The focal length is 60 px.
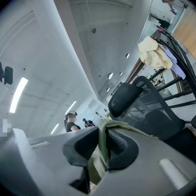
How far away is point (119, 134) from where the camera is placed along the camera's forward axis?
70 millimetres

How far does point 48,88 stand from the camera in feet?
7.55

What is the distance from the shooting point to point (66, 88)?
3.24 metres

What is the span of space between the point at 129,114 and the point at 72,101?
15.113ft

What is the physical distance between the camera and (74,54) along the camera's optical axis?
114.6cm

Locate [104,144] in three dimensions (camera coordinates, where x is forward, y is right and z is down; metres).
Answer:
(0.085, 0.010, 0.082)

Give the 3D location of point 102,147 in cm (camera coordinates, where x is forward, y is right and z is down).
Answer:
(8.4, 0.6, 8.9)

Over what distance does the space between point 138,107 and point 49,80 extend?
124.57 inches

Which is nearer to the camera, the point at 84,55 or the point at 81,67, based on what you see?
the point at 84,55

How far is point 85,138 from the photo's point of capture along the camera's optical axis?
6.7 centimetres

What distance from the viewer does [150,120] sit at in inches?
12.19

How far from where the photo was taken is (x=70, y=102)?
437.6 cm

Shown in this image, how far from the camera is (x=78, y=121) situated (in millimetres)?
4435

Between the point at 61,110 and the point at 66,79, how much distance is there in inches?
100.90

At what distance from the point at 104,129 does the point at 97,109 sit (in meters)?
4.64

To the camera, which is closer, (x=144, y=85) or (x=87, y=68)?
(x=144, y=85)
